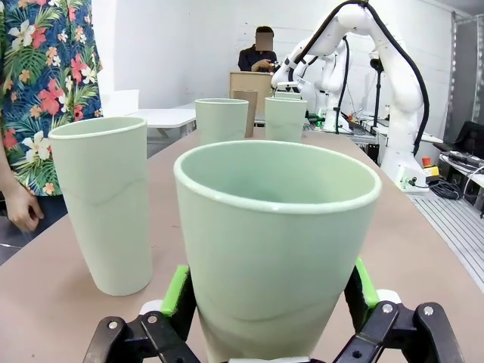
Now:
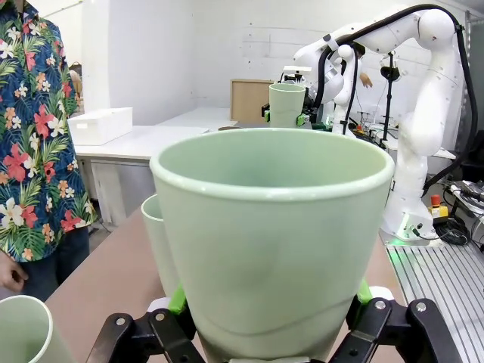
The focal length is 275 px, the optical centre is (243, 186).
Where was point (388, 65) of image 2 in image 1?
[377, 57]
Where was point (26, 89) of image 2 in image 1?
[66, 36]
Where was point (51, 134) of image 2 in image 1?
[83, 81]
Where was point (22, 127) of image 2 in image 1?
[60, 66]
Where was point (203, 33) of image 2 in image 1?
[200, 31]
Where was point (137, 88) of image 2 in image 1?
[139, 77]
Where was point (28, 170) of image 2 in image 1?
[62, 105]
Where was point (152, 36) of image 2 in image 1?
[154, 29]
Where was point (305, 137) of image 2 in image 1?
moved
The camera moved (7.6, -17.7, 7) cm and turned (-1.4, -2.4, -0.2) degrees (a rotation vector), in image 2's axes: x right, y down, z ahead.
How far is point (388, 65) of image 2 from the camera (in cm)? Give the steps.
In image 1: (377, 57)
Lens distortion: too large to triangulate
Estimated depth ~ 185.9 cm
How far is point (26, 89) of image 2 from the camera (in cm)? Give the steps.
In image 1: (66, 36)
Lens distortion: too large to triangulate
Estimated depth ~ 47.4 cm
